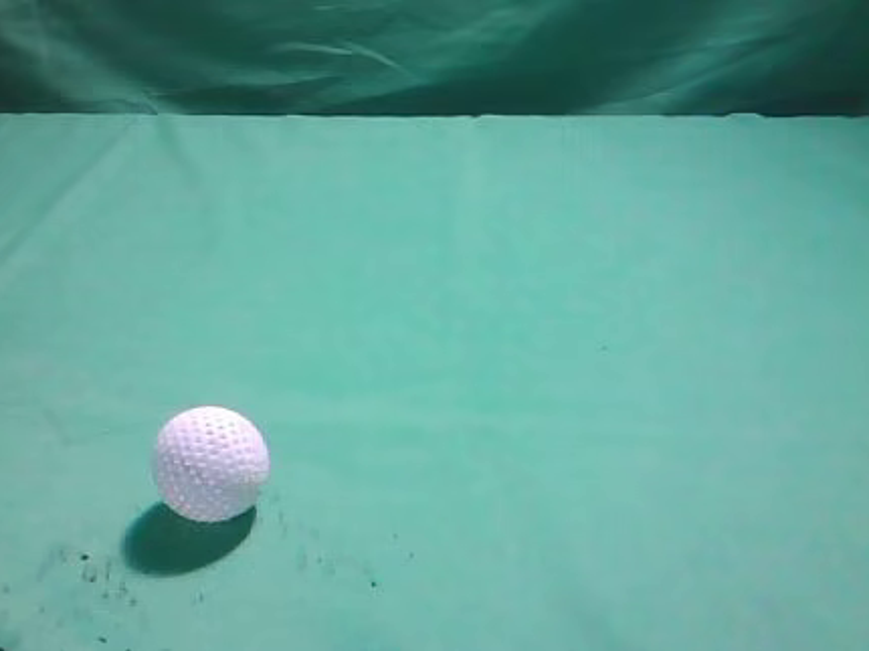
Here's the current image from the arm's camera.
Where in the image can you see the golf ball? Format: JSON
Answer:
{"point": [211, 461]}
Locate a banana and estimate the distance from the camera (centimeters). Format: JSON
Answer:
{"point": null, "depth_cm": null}
